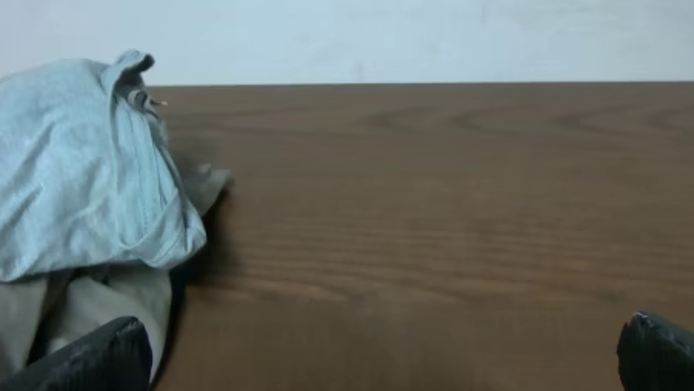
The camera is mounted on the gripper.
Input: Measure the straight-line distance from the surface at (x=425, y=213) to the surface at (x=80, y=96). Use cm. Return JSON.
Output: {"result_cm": 24.7}
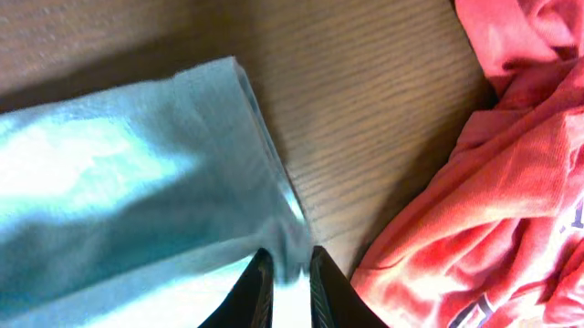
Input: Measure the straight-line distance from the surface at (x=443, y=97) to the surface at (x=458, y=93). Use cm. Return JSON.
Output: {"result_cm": 0.9}
